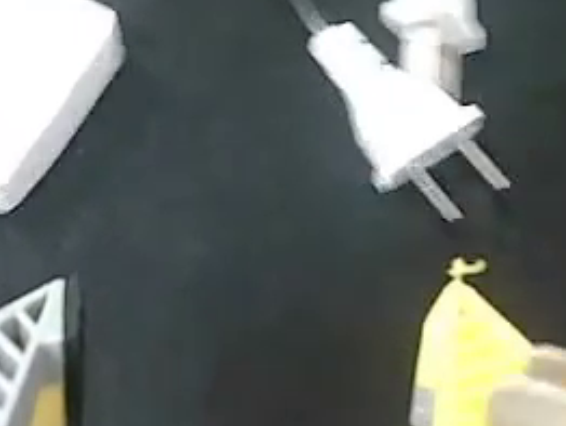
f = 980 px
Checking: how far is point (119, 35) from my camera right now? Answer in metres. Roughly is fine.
~0.22m

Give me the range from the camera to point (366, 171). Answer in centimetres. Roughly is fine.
~23cm

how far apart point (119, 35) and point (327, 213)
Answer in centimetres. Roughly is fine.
~6cm

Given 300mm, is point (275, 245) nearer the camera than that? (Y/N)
Y

